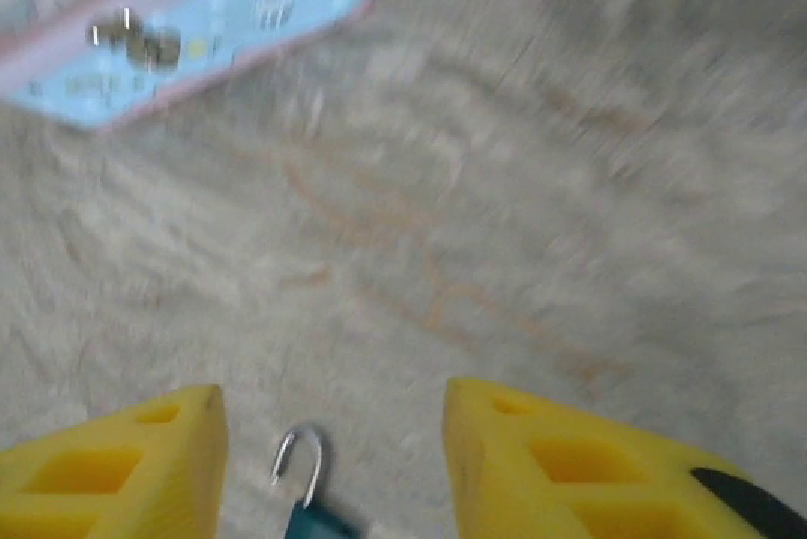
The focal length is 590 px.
Query: Give the up/down error between the gripper's forward axis and the padlock at <315, 521>, measured in the wrist camera view. Report lengths in centimetres. Leave out the unit. Positive means down.
Result: +12.0
Query: By how much, and which way, is the padlock at <315, 521> off to the side of the gripper? Report lengths in centimetres. Leave out the unit. Count right as positive.
Result: -0.6
Query: How far ahead of the fingertips is the padlock at <315, 521>, measured along the gripper's pointing direction? Report lengths in centimetres. Leave out the unit.
Result: 6.2
